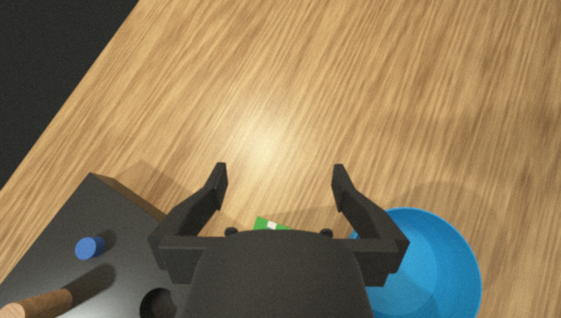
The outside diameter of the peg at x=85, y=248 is 1.9cm.
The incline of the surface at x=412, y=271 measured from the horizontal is 0 deg.
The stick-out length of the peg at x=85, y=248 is 1.1cm.
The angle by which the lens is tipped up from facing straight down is 14 deg.
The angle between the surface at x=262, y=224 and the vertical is 43 deg.
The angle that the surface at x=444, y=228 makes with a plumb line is 3 deg.
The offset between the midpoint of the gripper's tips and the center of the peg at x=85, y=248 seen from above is 18.5cm.
